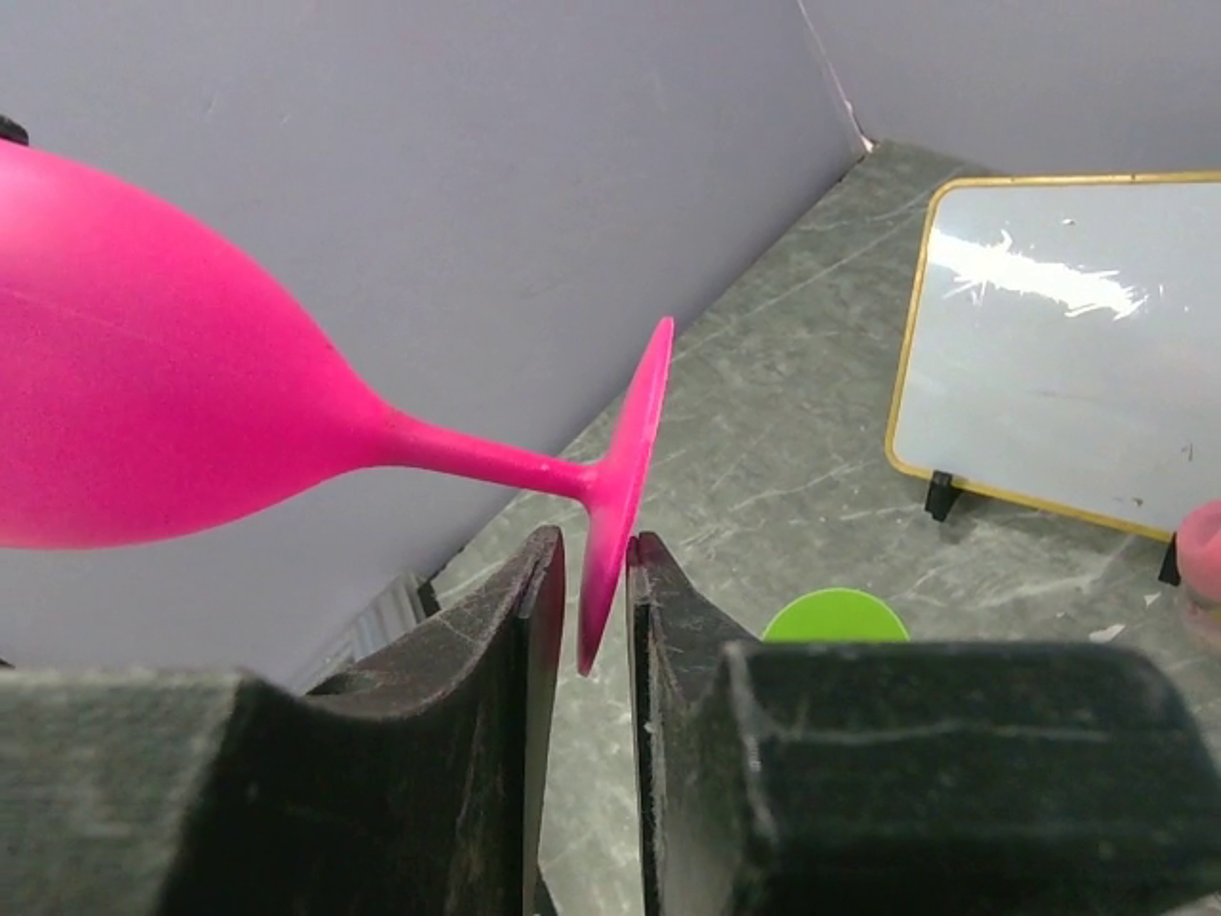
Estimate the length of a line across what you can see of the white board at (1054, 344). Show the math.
Actual size ~ 21.3 cm
Endpoints: (1054, 180), (1054, 510)
Size in the image = 510 - 180 = 330 px
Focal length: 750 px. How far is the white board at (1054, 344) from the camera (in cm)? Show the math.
Distance from the camera = focal length * actual size / size in the image = 750 * 21.3 / 330 = 48.4 cm
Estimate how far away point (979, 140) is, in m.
0.687
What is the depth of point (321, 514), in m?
0.794
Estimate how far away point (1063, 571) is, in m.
0.488
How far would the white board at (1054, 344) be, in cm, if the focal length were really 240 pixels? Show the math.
Distance from the camera = focal length * actual size / size in the image = 240 * 21.3 / 330 = 15.5 cm
